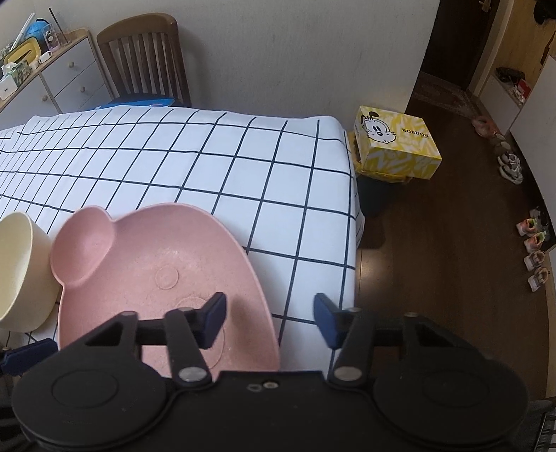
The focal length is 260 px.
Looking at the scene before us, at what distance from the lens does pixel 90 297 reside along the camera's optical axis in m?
0.164

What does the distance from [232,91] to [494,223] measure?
4.923 ft

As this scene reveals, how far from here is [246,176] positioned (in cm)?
24.2

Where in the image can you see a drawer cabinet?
(65, 77)

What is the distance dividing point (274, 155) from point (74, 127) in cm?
33.5

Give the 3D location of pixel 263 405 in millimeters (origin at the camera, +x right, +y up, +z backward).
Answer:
(-3, -37, -46)

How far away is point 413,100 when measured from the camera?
1.662 m

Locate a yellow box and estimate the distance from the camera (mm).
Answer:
(397, 144), 768 mm

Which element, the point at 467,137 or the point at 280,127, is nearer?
the point at 280,127

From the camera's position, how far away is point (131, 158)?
0.848 feet

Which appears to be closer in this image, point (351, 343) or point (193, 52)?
point (351, 343)

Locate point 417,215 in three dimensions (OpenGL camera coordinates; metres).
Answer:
(0.657, 0.056, -1.124)

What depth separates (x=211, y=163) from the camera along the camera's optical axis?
25.1 centimetres

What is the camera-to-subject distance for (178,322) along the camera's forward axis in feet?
0.266

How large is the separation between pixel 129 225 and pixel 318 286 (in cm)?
15.4

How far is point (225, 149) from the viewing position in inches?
10.28

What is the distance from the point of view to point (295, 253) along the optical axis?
203 millimetres

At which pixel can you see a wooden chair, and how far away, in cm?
[143,59], 79.0 cm

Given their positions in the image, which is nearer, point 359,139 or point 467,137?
point 359,139

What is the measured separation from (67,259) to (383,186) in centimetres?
97.2
